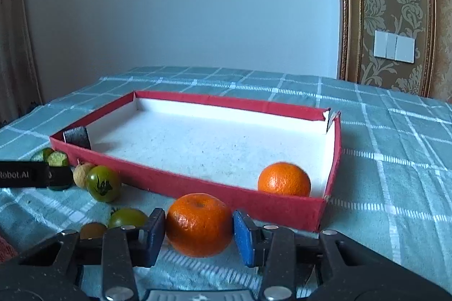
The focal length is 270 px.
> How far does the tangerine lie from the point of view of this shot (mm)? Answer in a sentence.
In camera coordinates, the tangerine has a depth of 199 mm.
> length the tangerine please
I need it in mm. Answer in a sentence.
Physically, the tangerine is about 42 mm in length.
